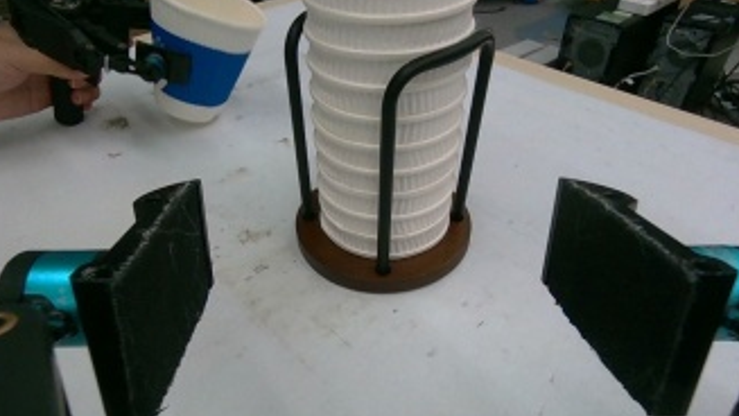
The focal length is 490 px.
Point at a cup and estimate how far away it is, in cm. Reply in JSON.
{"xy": [206, 21], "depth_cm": 34.7}
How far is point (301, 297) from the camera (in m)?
0.270
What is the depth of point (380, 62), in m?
0.200
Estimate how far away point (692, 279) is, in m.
0.069
